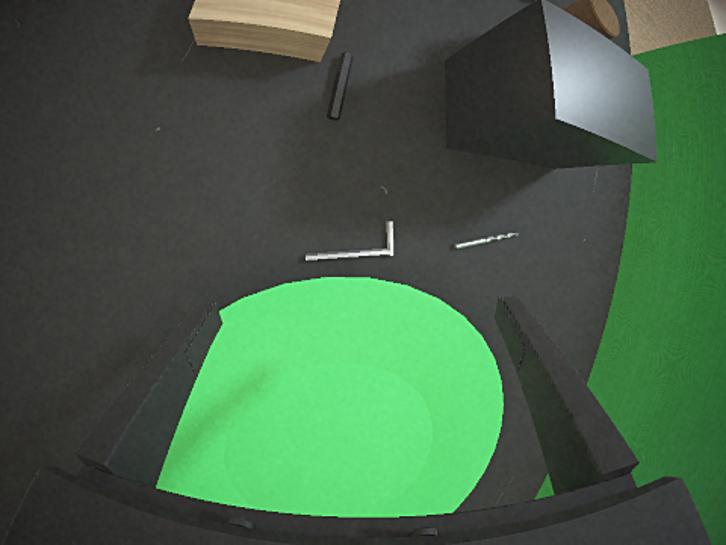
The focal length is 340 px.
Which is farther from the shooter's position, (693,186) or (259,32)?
(693,186)

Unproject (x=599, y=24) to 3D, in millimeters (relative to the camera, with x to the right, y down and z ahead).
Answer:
(140, -147, 130)

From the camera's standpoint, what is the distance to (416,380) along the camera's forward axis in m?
0.213

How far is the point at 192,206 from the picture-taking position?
16.3cm

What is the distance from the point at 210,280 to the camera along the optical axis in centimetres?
17.2

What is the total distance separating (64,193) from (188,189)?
0.080 m

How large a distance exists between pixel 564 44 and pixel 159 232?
0.219 m

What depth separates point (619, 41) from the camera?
9.34 inches

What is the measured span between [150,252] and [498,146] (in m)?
0.202

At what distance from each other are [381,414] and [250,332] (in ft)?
0.338

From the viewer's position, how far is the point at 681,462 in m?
0.283

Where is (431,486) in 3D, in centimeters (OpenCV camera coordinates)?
(5.4, 17.1, 23.2)

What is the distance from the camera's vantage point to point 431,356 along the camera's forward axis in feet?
0.679

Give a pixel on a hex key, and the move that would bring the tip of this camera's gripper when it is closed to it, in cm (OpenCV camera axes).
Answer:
(357, 252), offset (0.0, -2.6, 6.2)

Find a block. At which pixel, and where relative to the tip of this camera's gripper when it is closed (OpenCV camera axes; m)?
(266, 26), offset (-0.043, -0.133, 0.002)

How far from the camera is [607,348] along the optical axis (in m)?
0.473

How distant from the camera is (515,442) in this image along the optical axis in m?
0.265

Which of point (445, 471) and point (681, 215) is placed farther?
point (681, 215)

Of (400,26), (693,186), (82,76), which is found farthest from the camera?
(693,186)

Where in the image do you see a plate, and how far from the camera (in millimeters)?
(339,404), 202 millimeters
